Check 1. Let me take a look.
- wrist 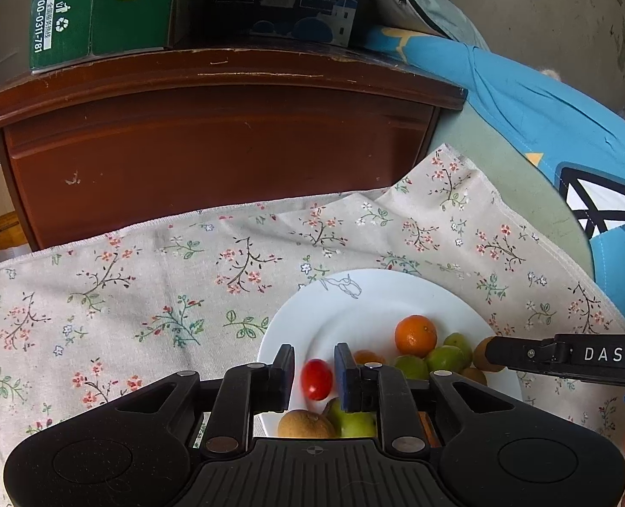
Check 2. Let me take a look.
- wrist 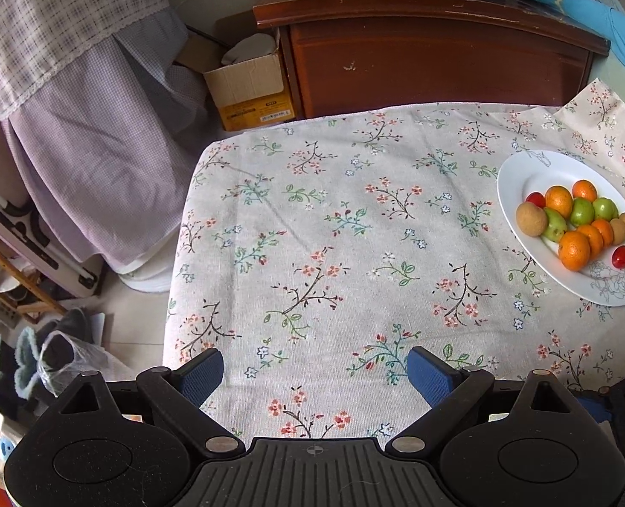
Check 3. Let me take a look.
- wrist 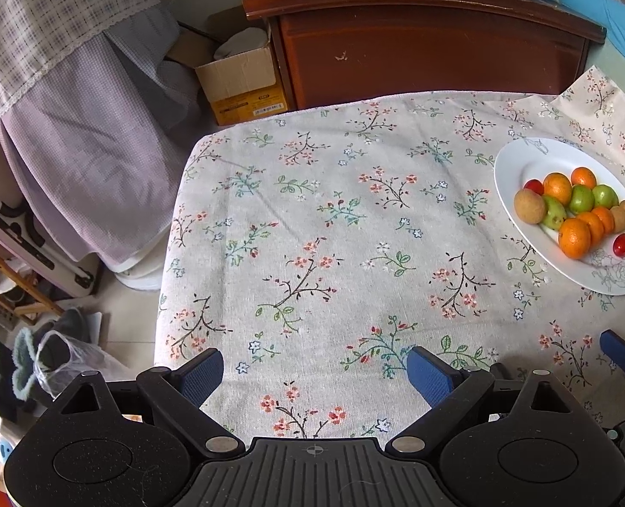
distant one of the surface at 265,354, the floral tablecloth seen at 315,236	the floral tablecloth seen at 315,236
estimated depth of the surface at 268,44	41.2 cm
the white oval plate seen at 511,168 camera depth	26.6 cm
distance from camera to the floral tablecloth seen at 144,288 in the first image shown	22.6 cm
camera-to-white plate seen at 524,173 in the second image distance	28.1 cm
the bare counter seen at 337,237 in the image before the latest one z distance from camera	27.5 cm
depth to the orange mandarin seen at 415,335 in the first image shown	20.9 cm
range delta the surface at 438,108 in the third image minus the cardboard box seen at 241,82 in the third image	-11.5 cm
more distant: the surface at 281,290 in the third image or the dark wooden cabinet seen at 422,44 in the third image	the dark wooden cabinet seen at 422,44 in the third image
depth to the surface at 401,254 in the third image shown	24.3 cm
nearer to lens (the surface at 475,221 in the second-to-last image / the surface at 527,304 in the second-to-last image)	the surface at 527,304 in the second-to-last image
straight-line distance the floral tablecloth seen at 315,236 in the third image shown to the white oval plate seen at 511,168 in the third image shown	21.0 cm
